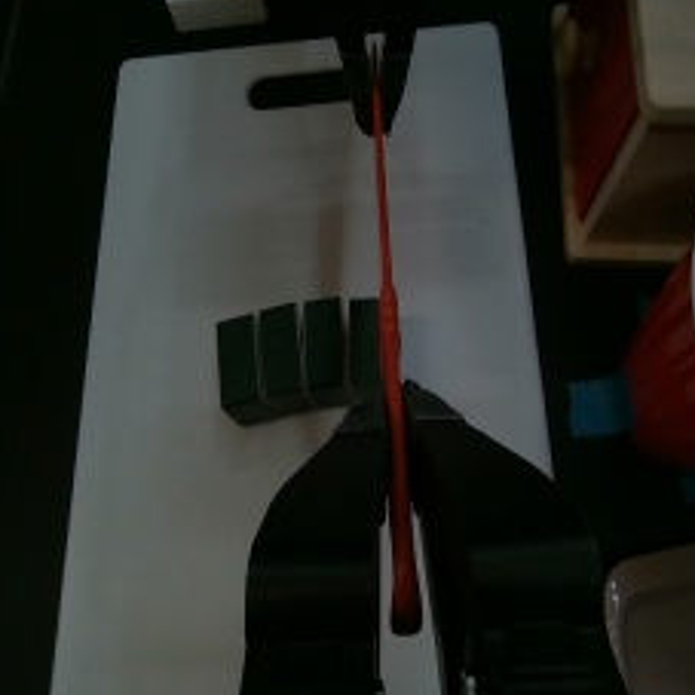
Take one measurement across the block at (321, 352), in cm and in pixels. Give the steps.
Actual size ≈ 2.1 cm
Edge pixels: (303, 353), (342, 351)
Apparent size = √((342 − 303)² + (353 − 351)²) = 39 px
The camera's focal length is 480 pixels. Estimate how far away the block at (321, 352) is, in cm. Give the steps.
Depth = focal length × actual size / apparent size = 480 × 2.1 / 39 = 25.8 cm
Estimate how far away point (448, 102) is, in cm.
34.2
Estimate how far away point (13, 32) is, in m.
0.38
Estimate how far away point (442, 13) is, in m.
0.36
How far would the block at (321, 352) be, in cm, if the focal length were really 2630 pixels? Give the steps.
Depth = focal length × actual size / apparent size = 2630 × 2.1 / 39 = 141.6 cm
